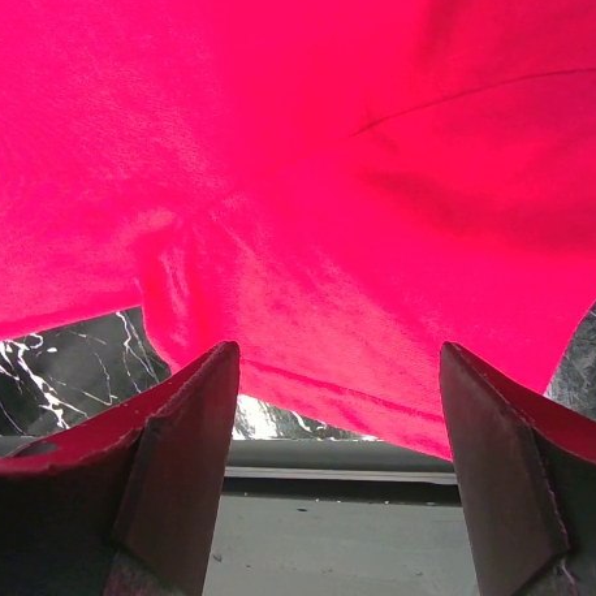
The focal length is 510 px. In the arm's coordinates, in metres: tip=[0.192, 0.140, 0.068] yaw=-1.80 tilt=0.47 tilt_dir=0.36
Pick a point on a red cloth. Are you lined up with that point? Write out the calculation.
Red cloth: pixel (340, 173)
Spot straight below the gripper: (379, 271)
Gap right in the image ≈ -0.014 m
Gap up in the image ≈ 0.038 m
Image right, in the arm's axes = (cos(yaw), sin(yaw)) = (cos(-1.80), sin(-1.80)) = (-0.227, -0.974)
Image up, in the arm's axes = (-sin(yaw), cos(yaw)) = (0.974, -0.227)
Move = gap right × image right + gap up × image up = -0.014 × (-0.227, -0.974) + 0.038 × (0.974, -0.227) = (0.040, 0.005) m
Goal = tip + move = (0.192, 0.140) + (0.040, 0.005) = (0.232, 0.145) m
Distance to move = √(0.040² + 0.005²) = 0.040 m
Lined up (within 0.02 m)? 0.040 ≥ 0.02, so no
